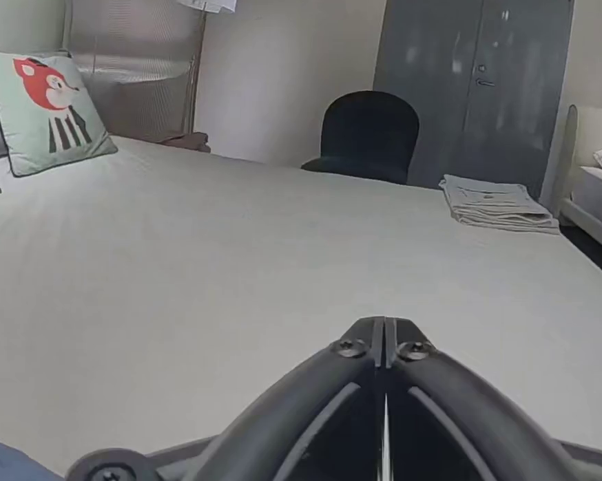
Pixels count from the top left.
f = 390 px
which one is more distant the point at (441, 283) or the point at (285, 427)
point at (441, 283)
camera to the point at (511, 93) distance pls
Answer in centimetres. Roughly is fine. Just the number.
239
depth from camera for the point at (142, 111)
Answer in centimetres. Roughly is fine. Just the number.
225
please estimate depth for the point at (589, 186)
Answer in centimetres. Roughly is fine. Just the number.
206
